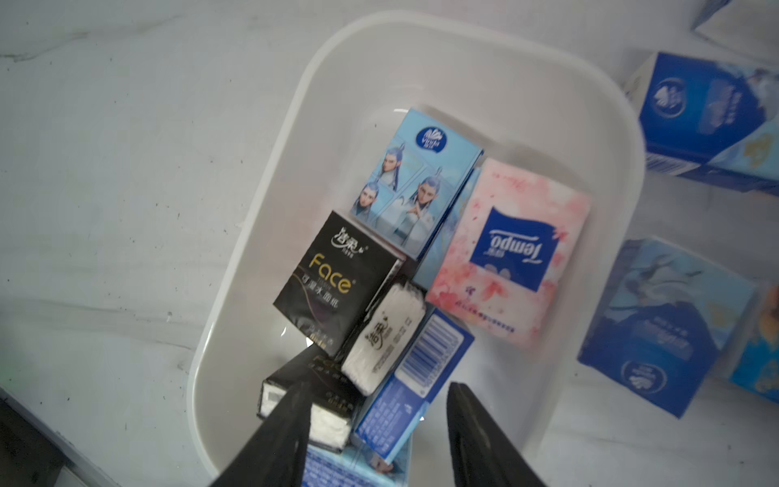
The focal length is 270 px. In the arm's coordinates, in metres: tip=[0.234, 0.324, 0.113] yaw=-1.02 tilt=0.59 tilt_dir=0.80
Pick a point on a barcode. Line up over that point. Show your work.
Barcode: at (416, 370)
Spot straight below the gripper: (393, 367)
Error right in the picture ≈ 0.010 m
Error up in the picture ≈ -0.003 m
Picture right, in the arm's axes = (cos(yaw), sin(yaw)) = (cos(-1.02), sin(-1.02)) = (0.523, -0.852)
Picture up, in the arm's axes = (-sin(yaw), cos(yaw)) = (0.852, 0.523)
Move = error right × picture right + error up × picture up = 0.010 × (0.523, -0.852) + (-0.003) × (0.852, 0.523) = (0.003, -0.010) m
Goal = tip + move = (0.234, 0.324) + (0.003, -0.010) = (0.237, 0.314) m
Distance to move = √(0.003² + (-0.010)²) = 0.010 m
Already lined up (within 0.02 m)? 0.010 < 0.02, so yes
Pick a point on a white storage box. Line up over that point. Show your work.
White storage box: at (463, 59)
Spot straight below the gripper: (393, 367)
Error right in the picture ≈ 0.035 m
Error up in the picture ≈ 0.144 m
Picture right, in the arm's axes = (cos(yaw), sin(yaw)) = (cos(-1.02), sin(-1.02)) = (0.523, -0.852)
Picture up, in the arm's axes = (-sin(yaw), cos(yaw)) = (0.852, 0.523)
Move = error right × picture right + error up × picture up = 0.035 × (0.523, -0.852) + 0.144 × (0.852, 0.523) = (0.141, 0.045) m
Goal = tip + move = (0.234, 0.324) + (0.141, 0.045) = (0.375, 0.369) m
Distance to move = √(0.141² + 0.045²) = 0.148 m
Already lined up (within 0.02 m)? 0.148 ≥ 0.02, so no
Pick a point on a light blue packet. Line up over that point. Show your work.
Light blue packet: at (414, 180)
Spot straight below the gripper: (393, 367)
Error right in the picture ≈ 0.009 m
Error up in the picture ≈ 0.093 m
Picture right, in the arm's axes = (cos(yaw), sin(yaw)) = (cos(-1.02), sin(-1.02)) = (0.523, -0.852)
Picture up, in the arm's axes = (-sin(yaw), cos(yaw)) = (0.852, 0.523)
Move = error right × picture right + error up × picture up = 0.009 × (0.523, -0.852) + 0.093 × (0.852, 0.523) = (0.084, 0.041) m
Goal = tip + move = (0.234, 0.324) + (0.084, 0.041) = (0.318, 0.365) m
Distance to move = √(0.084² + 0.041²) = 0.093 m
Already lined up (within 0.02 m)? 0.093 ≥ 0.02, so no
